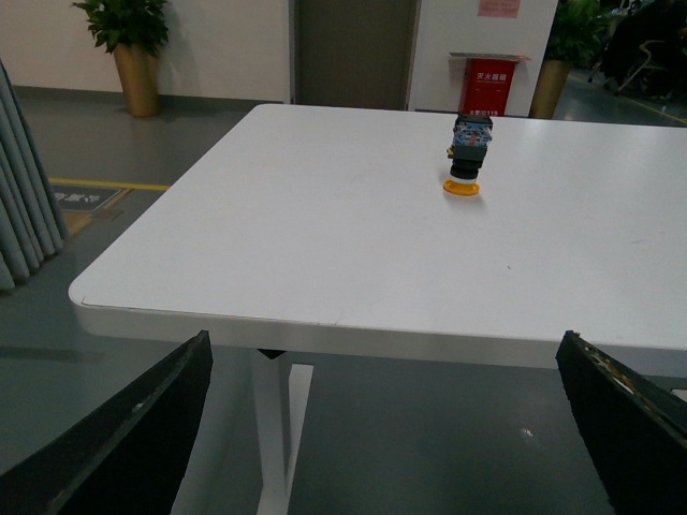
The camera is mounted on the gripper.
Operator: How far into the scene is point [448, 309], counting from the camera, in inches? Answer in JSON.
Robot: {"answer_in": 11.3}
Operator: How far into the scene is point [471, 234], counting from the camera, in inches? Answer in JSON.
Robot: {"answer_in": 15.1}
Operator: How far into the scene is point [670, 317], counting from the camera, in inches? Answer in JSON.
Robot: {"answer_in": 11.5}
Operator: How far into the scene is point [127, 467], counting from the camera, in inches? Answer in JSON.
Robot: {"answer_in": 2.7}
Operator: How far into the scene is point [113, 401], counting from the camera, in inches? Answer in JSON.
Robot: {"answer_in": 3.0}
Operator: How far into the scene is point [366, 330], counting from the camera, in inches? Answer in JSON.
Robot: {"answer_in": 10.6}
